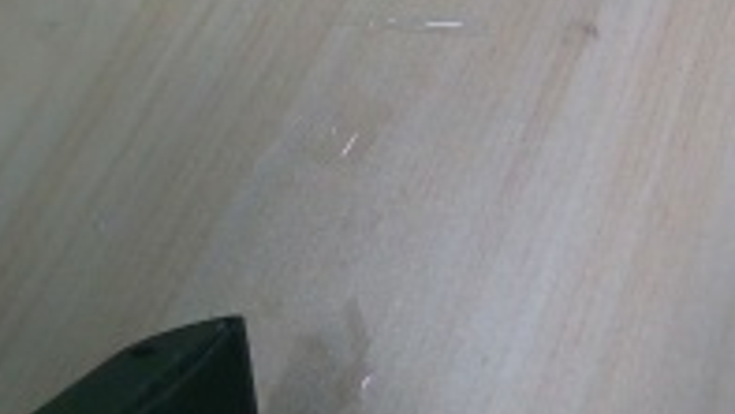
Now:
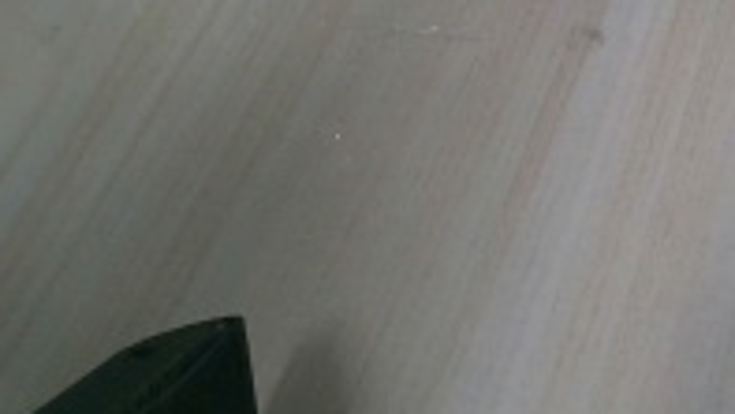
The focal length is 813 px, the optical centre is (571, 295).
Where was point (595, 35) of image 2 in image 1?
[590, 30]
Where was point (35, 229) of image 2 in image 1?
[32, 223]
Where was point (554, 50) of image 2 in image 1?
[549, 45]
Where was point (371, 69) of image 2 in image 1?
[367, 64]
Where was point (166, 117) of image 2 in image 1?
[162, 112]
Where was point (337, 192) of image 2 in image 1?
[333, 186]
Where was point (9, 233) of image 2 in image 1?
[6, 226]
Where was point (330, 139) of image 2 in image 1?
[326, 134]
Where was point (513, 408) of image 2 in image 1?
[507, 400]
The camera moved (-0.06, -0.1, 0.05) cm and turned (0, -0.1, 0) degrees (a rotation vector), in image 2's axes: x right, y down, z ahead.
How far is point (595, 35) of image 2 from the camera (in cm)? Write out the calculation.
In image 1: (590, 30)
Lens distortion: small
Corrected for the turn = (590, 30) rotated by (0, 0.1, 0) degrees = (591, 30)
Disparity in y = 30 − 35 = -5 px, too small to triangulate
Depth by eye ≈ 13.0 cm
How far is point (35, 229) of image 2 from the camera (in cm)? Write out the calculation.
In image 1: (32, 223)
Lens distortion: small
Corrected for the turn = (32, 223) rotated by (0, 0.1, 0) degrees = (34, 223)
Disparity in y = 223 − 229 = -6 px, too small to triangulate
Depth by eye ≈ 11.2 cm
